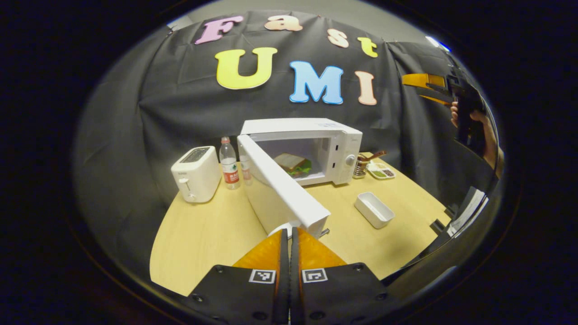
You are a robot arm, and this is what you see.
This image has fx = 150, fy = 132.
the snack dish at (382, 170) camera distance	0.72 m
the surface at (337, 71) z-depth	0.72 m
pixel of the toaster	(196, 174)
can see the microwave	YES
